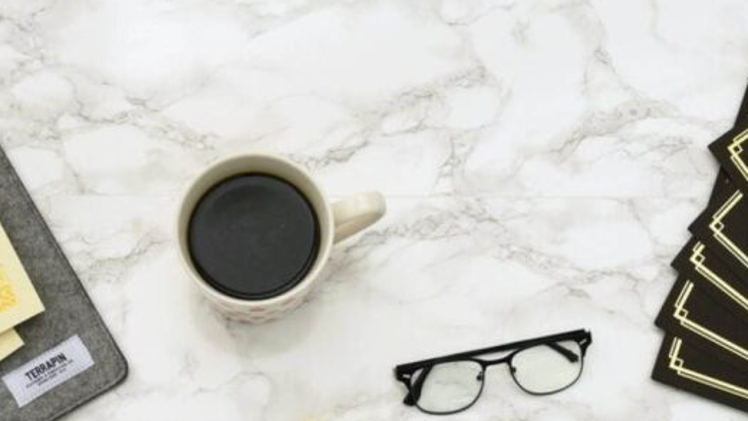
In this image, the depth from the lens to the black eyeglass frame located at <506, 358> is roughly 1.07 meters.
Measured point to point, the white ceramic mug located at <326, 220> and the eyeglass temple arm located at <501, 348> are 0.15 meters apart.
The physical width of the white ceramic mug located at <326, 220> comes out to 0.10 meters.
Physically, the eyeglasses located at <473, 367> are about 0.12 meters in length.
